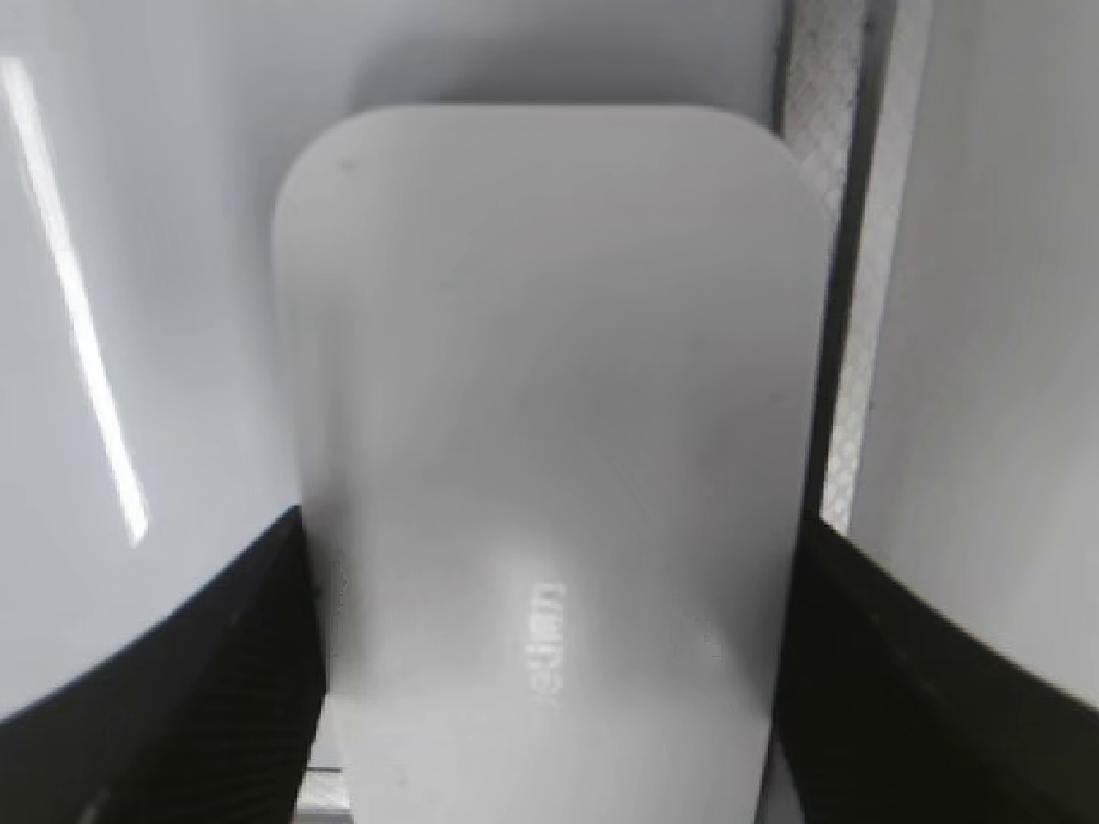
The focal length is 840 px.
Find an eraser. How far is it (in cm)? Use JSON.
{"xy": [550, 464], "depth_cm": 10.2}
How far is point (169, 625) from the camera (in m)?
0.086
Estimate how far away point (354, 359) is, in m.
0.100
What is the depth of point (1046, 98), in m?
0.116
